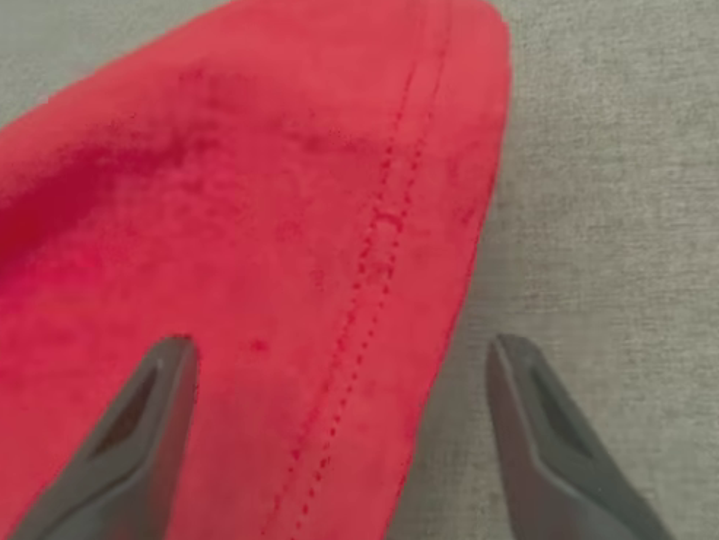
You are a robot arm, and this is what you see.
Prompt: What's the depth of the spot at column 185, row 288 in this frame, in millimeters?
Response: 124

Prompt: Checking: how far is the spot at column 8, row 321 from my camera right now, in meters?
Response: 0.131

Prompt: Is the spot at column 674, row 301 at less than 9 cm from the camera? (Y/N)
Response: N

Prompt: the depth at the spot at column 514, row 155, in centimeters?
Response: 18.8

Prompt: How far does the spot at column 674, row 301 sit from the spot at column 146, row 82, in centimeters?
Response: 11.4

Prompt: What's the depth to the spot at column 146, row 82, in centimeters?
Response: 12.3

